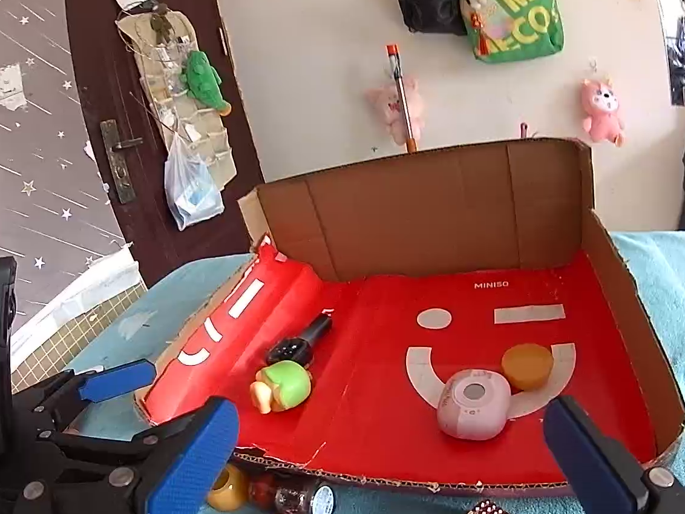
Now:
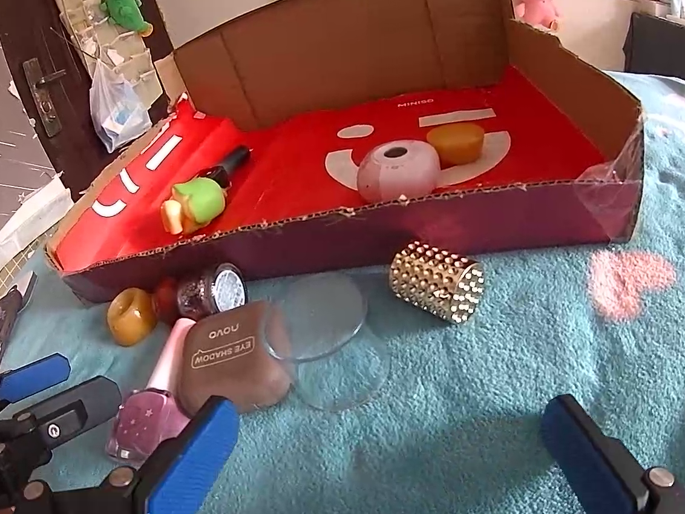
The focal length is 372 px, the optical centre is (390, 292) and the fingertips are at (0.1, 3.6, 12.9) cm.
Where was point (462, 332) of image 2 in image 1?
out of view
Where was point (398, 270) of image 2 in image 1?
out of view
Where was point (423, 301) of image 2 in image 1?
out of view
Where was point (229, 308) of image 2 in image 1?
out of view
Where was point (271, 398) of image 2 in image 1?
out of view
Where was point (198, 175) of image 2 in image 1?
[283, 347]
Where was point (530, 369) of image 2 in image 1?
out of view
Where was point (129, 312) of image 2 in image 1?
[225, 487]
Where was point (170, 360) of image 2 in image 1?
out of view
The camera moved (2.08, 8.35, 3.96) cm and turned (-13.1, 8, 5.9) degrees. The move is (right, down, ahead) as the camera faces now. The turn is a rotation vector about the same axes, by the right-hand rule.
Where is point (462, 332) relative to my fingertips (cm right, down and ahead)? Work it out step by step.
Same point in image 1: out of view, so can't triangulate
Estimated depth ≈ 14.1 cm
Right of the camera = (x − centre x) × depth / focal length = (462 − 390) × 14.1 / 372 = 2.7 cm
Down from the camera = (y − centre y) × depth / focal length = (332 − 292) × 14.1 / 372 = 1.5 cm
Offset = (right, down, depth) − fingertips = (2.7, 1.5, 14.1) − (0.1, 3.6, 12.9) = (2.6, -2.1, 1.2) cm
Between the fingers? no
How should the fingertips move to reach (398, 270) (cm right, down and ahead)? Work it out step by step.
Same point in image 1: out of view, so can't triangulate
Estimated depth ≈ 14.3 cm
Right of the camera = (x − centre x) × depth / focal length = (398 − 390) × 14.3 / 372 = 0.3 cm
Down from the camera = (y − centre y) × depth / focal length = (270 − 292) × 14.3 / 372 = -0.8 cm
Offset = (right, down, depth) − fingertips = (0.3, -0.8, 14.3) − (0.1, 3.6, 12.9) = (0.2, -4.4, 1.4) cm
Between the fingers? no
